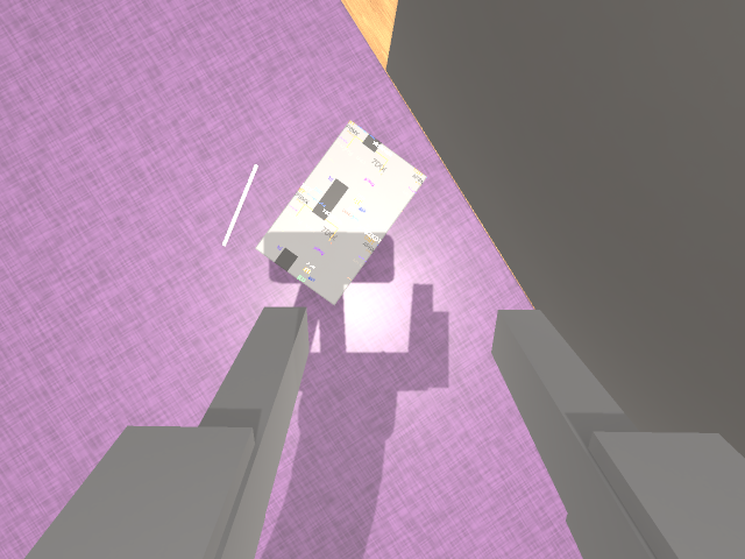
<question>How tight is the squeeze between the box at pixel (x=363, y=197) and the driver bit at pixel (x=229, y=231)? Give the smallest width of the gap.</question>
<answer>about 0.031 metres</answer>
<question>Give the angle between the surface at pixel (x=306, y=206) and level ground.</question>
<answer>about 0°</answer>
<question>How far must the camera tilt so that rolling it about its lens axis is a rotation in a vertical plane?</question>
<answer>about 86°</answer>
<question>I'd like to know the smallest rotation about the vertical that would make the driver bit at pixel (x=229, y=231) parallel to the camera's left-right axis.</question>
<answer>about 69°</answer>
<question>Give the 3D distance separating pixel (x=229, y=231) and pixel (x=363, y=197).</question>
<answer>about 0.117 metres</answer>
